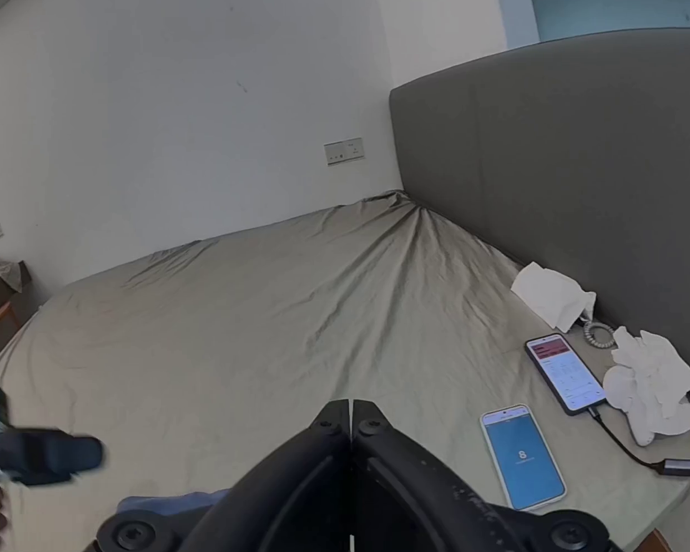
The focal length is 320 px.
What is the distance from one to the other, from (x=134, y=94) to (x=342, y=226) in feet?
3.834

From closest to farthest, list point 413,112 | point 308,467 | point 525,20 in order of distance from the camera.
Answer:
point 308,467
point 525,20
point 413,112

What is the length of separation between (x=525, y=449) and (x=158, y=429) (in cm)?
58.1

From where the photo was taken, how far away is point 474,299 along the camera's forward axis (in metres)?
0.627

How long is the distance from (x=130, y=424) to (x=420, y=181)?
1202mm

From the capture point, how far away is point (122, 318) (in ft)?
2.849

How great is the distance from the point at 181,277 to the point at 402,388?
3.099 feet

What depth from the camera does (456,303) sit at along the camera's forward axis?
24.93 inches

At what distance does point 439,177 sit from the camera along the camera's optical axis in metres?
1.003

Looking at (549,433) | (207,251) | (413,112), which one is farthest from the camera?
(207,251)

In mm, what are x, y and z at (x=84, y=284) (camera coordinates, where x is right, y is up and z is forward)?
(-1375, -55, 1292)

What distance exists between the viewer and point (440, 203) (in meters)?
1.063

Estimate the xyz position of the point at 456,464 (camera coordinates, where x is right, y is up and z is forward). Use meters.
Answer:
(0.137, -0.238, 0.334)

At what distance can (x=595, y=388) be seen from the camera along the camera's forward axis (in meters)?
0.352

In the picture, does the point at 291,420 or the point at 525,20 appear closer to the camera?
the point at 291,420

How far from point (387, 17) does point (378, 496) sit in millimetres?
1575

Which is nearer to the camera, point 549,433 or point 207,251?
point 549,433

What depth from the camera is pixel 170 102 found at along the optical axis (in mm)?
1141

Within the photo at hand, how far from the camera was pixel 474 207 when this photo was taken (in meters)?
0.830

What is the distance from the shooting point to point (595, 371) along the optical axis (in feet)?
1.254

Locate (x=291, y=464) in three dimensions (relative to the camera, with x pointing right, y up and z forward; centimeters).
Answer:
(-1.4, -4.7, 7.0)

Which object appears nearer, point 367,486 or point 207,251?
point 367,486

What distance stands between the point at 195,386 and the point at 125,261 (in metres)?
1.247
